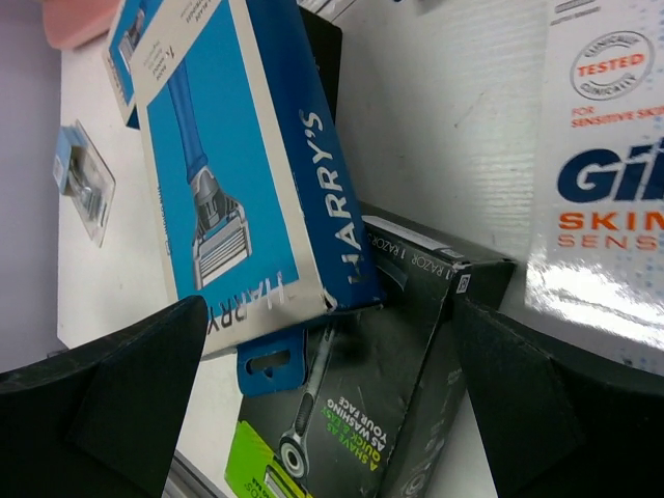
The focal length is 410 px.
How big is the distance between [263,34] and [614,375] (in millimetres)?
162

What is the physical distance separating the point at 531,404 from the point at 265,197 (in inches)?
4.41

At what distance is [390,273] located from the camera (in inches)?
6.41

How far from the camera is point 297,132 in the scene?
15.5cm

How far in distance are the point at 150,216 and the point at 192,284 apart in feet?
0.892

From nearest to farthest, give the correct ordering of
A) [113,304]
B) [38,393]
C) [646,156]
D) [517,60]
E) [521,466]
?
[38,393], [521,466], [646,156], [517,60], [113,304]

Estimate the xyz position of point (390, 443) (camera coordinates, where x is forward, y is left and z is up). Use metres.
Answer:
(0.163, -0.024, -0.078)

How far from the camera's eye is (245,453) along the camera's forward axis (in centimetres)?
23.0

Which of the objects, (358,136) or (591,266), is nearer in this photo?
(591,266)

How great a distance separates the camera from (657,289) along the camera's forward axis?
0.127m

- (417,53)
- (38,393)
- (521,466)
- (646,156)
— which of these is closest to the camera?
(38,393)

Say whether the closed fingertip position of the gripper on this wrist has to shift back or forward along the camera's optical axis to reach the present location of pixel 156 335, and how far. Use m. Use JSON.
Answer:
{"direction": "back", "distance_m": 0.041}

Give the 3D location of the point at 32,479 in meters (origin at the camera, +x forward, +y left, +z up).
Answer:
(0.068, 0.050, -0.039)

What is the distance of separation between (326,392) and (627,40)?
176mm

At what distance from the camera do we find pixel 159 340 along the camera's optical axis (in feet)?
0.359

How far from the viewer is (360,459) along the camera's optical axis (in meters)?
0.173

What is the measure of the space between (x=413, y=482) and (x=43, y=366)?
162 mm

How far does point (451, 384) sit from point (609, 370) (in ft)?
0.335

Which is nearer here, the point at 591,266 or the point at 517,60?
the point at 591,266

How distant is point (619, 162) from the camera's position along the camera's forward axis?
0.441ft

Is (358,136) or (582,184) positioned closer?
(582,184)

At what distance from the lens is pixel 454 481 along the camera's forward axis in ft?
0.652

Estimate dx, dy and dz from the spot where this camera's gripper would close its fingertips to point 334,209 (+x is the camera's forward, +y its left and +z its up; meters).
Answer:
(0.004, -0.005, 0.033)

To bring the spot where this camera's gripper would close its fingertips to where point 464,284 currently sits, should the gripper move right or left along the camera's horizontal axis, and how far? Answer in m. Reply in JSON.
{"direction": "right", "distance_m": 0.053}

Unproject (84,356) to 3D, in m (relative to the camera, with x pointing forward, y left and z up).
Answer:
(0.088, 0.053, -0.024)

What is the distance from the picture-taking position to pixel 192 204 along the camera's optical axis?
198 millimetres

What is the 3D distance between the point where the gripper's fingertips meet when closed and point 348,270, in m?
0.014
